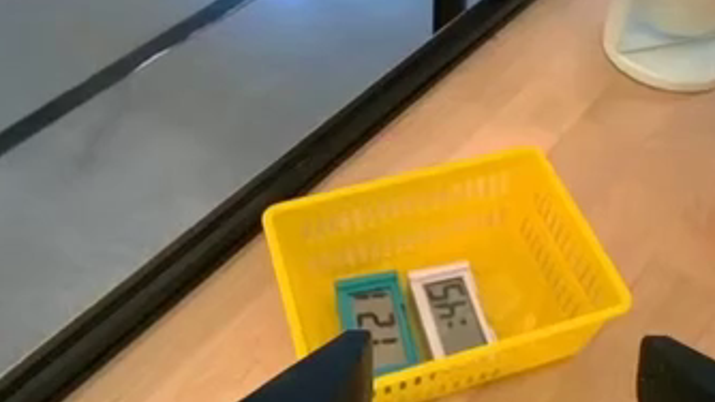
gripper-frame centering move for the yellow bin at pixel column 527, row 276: 39 millimetres right; 98 millimetres down
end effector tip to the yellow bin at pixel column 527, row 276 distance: 287 millimetres
